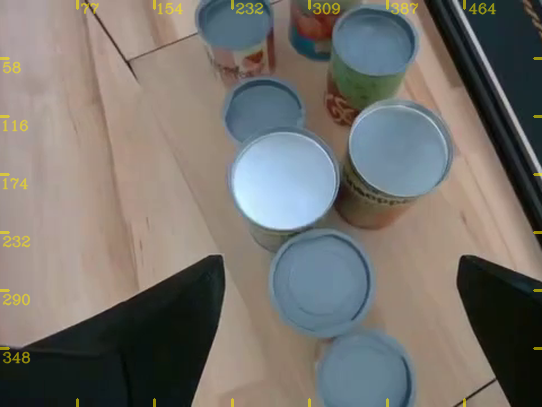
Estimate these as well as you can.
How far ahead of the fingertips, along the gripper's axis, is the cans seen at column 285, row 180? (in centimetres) 12.0 cm
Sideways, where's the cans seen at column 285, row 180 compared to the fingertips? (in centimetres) left: 2.7 cm
